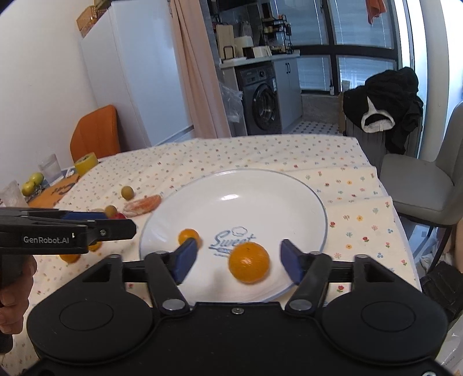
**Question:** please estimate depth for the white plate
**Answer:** 10.8 inches

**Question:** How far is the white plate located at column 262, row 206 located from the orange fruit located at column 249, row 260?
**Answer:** 4.0 inches

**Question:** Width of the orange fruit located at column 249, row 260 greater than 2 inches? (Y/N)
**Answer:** N

